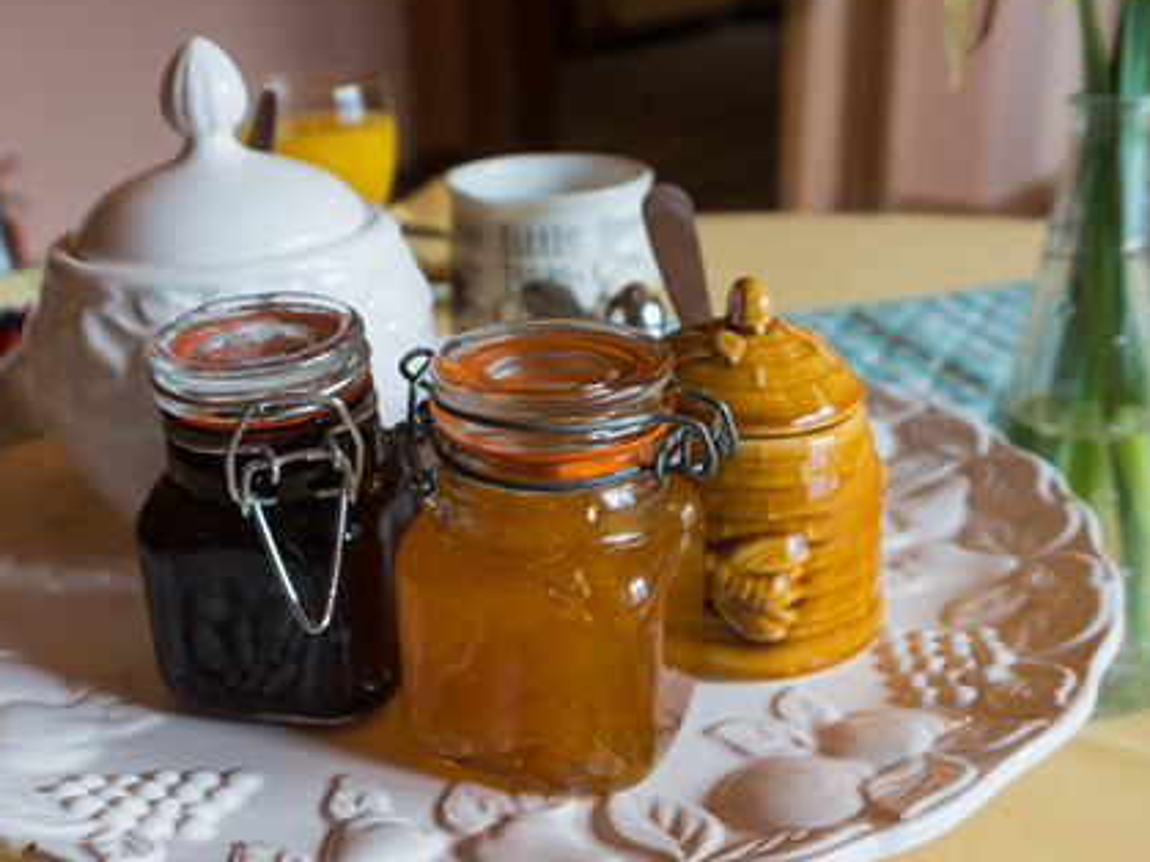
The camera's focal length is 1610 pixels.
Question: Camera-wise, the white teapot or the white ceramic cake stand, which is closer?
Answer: The white ceramic cake stand.

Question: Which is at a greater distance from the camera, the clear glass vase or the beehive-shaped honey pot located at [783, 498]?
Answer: The clear glass vase.

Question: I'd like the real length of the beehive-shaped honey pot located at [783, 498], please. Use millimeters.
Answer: Approx. 91 millimeters.

